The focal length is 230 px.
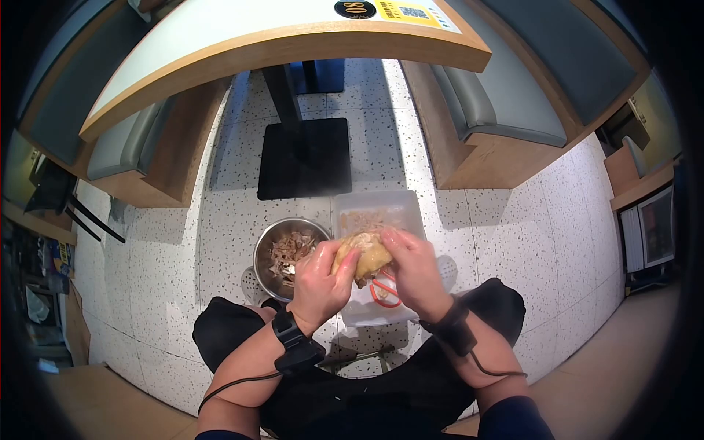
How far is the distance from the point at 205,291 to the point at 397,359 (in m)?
0.823

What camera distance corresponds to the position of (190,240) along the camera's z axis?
0.837m

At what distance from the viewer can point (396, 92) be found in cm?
102.5

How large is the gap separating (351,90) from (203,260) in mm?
1072

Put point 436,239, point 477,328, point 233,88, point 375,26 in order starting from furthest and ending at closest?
point 233,88 > point 436,239 > point 477,328 > point 375,26

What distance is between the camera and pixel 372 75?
3.477 feet

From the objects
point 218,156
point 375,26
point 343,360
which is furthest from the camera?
point 218,156

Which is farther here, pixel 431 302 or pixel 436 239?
pixel 436 239

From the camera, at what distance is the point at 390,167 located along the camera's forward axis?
91.9cm

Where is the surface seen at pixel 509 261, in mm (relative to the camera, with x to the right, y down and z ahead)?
(733, 204, 798)

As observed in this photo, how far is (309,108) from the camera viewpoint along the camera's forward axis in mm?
1000

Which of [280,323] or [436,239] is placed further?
[436,239]

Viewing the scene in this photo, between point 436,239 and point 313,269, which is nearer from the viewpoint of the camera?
point 313,269

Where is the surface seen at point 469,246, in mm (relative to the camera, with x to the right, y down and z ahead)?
(509, 125, 825)

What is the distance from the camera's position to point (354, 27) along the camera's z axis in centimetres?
16.6

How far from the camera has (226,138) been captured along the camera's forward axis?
0.965m

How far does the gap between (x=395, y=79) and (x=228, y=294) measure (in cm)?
132.1

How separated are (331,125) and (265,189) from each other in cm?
41.1

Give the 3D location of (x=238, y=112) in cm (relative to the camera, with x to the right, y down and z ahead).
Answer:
(-57.2, -54.9, 101.0)

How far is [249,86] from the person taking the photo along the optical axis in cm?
106.2

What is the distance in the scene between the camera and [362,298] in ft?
1.749

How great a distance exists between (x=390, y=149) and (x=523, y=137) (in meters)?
0.575

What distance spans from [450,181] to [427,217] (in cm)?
17.4
